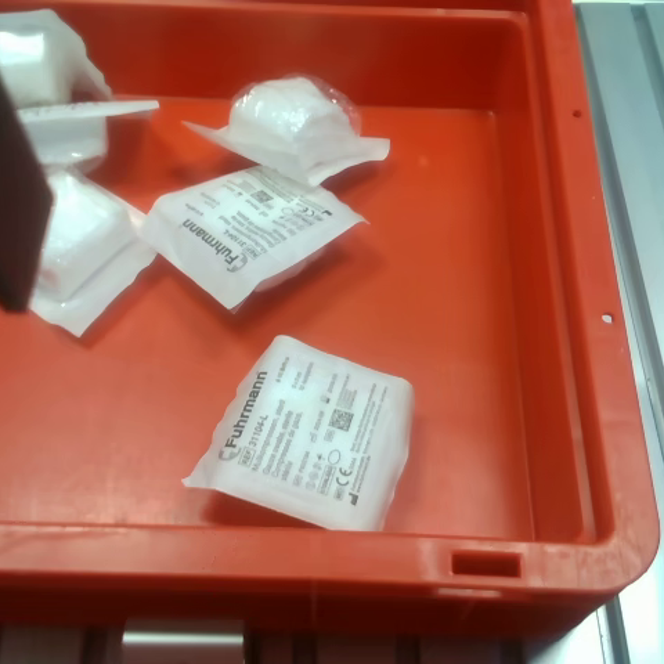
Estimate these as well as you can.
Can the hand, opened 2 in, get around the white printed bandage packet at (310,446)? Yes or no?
No.
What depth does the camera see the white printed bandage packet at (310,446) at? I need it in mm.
Close to 329 mm.
